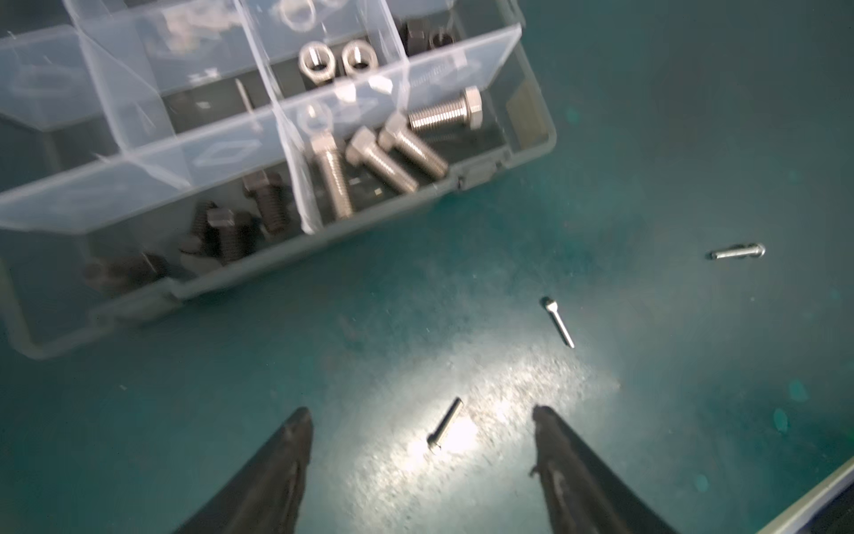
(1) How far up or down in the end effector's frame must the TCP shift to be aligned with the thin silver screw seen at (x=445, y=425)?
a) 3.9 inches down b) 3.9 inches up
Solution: a
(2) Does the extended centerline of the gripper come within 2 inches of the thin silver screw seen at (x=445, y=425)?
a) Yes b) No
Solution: b
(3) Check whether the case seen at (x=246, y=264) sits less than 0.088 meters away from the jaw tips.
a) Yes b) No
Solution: b
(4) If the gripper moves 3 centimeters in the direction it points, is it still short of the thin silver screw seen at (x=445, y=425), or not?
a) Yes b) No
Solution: a
